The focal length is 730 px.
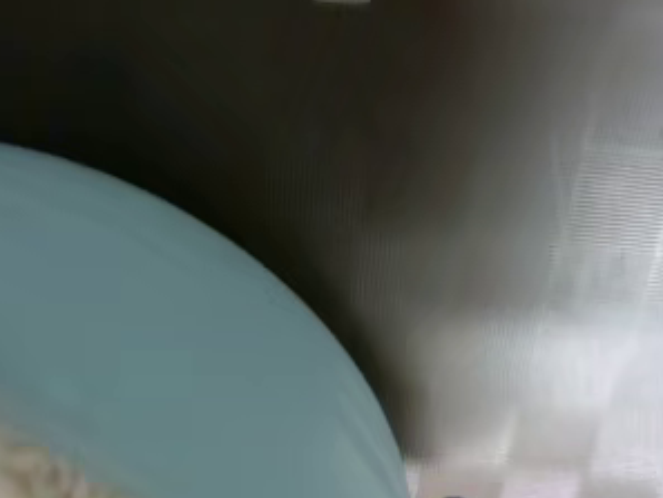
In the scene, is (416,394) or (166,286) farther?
(416,394)

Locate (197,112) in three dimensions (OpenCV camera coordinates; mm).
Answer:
(-14, -15, 82)

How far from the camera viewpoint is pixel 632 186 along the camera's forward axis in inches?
3.24

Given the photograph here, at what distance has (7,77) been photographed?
0.08 metres

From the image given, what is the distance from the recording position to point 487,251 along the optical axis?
0.09 m

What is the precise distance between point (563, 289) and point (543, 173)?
1.6 cm

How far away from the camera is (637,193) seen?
0.272ft

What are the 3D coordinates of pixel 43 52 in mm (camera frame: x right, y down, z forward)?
(-30, -20, 80)

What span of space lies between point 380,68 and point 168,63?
0.88 inches

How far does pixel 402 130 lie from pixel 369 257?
1.7 centimetres

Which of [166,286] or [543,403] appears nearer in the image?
[166,286]

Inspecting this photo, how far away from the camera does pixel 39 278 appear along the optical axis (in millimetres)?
65

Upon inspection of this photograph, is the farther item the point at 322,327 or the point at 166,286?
the point at 322,327

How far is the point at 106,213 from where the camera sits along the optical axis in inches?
2.89

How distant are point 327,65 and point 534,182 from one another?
0.03 m

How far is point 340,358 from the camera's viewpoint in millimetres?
90

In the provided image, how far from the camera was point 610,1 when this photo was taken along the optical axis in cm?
7.3

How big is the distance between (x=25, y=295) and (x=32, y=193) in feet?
0.04

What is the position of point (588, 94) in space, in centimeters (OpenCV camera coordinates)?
(2.8, -1.7, 7.8)

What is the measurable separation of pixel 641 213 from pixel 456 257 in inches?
0.90

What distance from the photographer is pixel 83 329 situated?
64 mm
